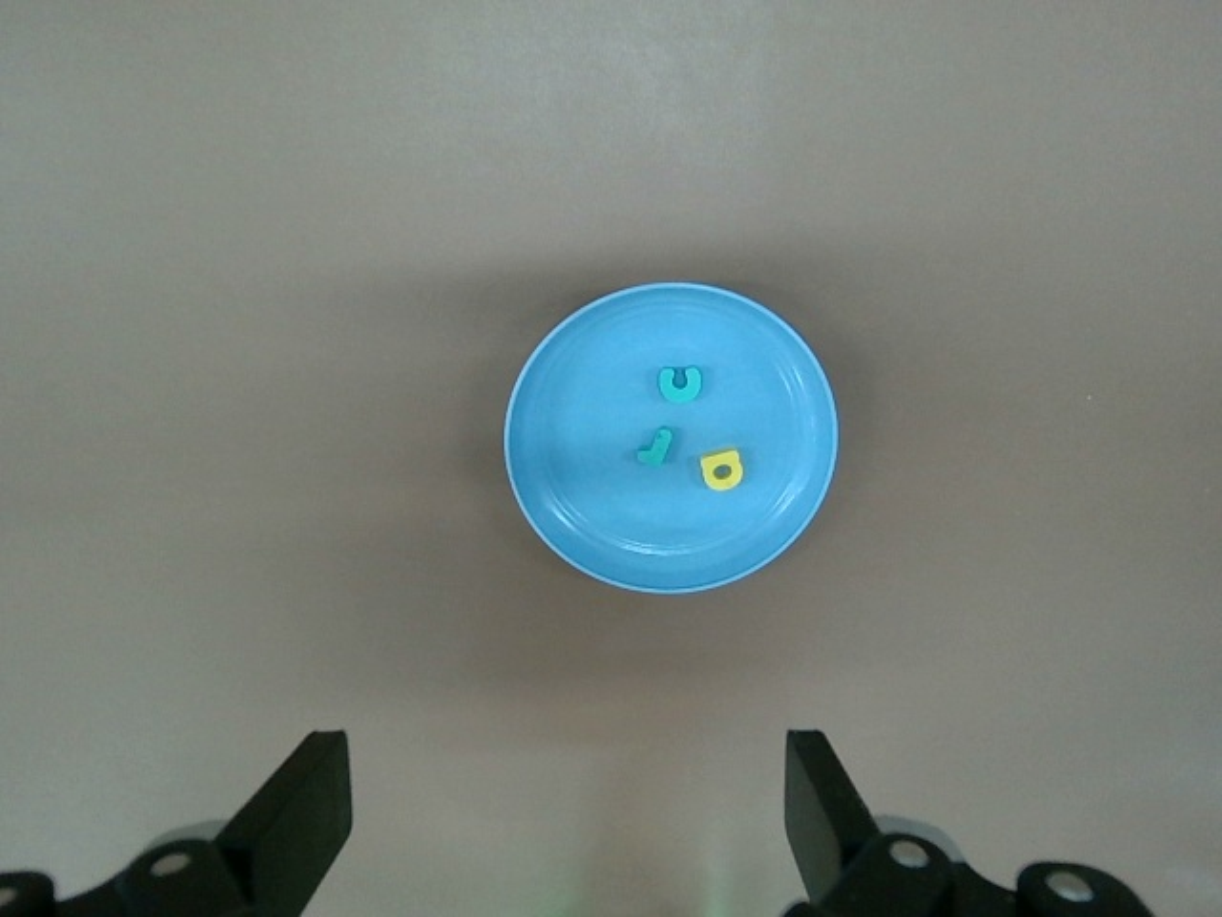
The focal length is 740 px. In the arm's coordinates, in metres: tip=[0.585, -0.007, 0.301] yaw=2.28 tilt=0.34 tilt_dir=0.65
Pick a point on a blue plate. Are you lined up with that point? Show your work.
Blue plate: pixel (631, 482)
Spot straight below the gripper: (607, 363)
Offset right in the picture ≈ 0.014 m
Offset up in the picture ≈ -0.076 m
Picture right, in the arm's axes = (cos(yaw), sin(yaw)) = (cos(2.28), sin(2.28)) = (-0.651, 0.759)
Picture up, in the arm's axes = (-sin(yaw), cos(yaw)) = (-0.759, -0.651)
Move = offset right × picture right + offset up × picture up = 0.014 × (-0.651, 0.759) + (-0.076) × (-0.759, -0.651) = (0.049, 0.060) m
New position = tip + move = (0.585, -0.007) + (0.049, 0.060) = (0.634, 0.053) m
Length of the move = √(0.049² + 0.060²) = 0.077 m
Lined up (within 0.02 m)? 0.077 ≥ 0.02, so no
